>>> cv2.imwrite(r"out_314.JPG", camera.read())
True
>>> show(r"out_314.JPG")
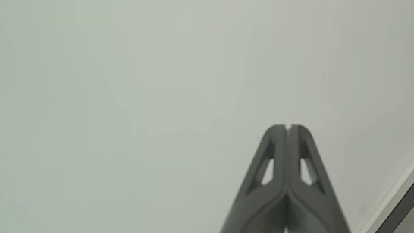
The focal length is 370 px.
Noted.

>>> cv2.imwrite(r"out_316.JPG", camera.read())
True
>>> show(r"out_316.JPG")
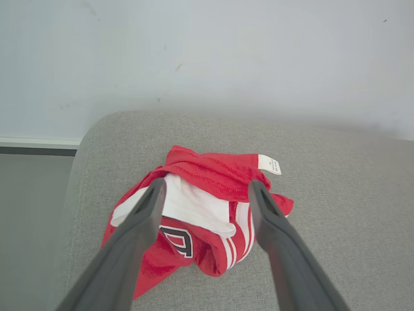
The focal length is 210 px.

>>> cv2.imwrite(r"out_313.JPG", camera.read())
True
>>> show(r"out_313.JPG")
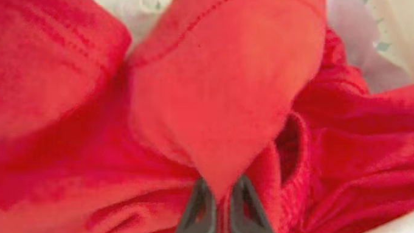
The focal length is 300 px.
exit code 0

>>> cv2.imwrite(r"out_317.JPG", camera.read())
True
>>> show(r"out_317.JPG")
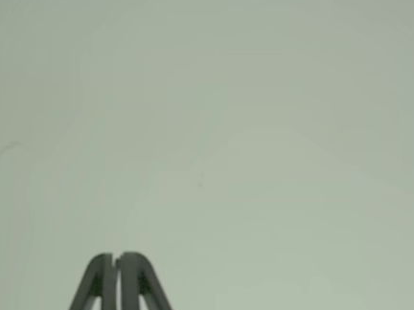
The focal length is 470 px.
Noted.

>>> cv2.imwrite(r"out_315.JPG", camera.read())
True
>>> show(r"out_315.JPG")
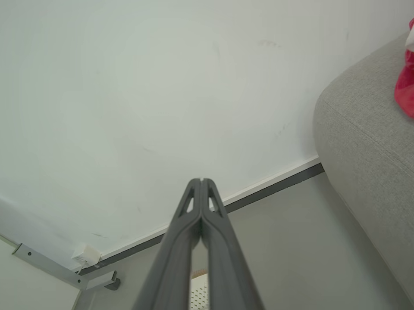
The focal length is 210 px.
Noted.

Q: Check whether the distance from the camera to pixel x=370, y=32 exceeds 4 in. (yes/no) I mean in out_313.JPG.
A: Yes
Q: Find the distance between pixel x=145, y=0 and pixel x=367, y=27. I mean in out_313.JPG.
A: I get 4.9 in.
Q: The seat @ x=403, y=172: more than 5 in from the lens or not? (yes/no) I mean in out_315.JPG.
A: Yes
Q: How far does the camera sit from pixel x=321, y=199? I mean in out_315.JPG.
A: Approximately 24.2 in.
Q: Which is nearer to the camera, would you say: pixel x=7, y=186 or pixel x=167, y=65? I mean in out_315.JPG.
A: Going with pixel x=167, y=65.
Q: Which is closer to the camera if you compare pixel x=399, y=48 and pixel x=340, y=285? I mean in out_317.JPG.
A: Pixel x=399, y=48 is nearer.
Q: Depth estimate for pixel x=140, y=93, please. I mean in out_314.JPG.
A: 25.4 in, roughly.
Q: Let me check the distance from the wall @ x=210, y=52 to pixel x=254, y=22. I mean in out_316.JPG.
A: roughly 3.4 in
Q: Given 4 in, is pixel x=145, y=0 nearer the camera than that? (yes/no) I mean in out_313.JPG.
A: No
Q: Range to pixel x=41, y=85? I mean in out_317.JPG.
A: Depth: 21.1 in.
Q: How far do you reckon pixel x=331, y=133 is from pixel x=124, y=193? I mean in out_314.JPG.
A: Around 16.5 in.
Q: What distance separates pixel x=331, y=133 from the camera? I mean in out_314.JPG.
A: Around 25.1 in.
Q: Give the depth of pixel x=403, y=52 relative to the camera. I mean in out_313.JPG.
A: Roughly 5.7 in from the viewpoint.
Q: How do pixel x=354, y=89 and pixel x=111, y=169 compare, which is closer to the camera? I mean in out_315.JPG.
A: Going with pixel x=354, y=89.
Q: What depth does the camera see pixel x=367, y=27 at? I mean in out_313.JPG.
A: It's about 6.0 in away.
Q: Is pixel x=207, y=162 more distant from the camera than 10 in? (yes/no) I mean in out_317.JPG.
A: Yes
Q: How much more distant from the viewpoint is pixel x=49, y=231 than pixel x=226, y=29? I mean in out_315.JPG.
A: The gap is 15.0 in.
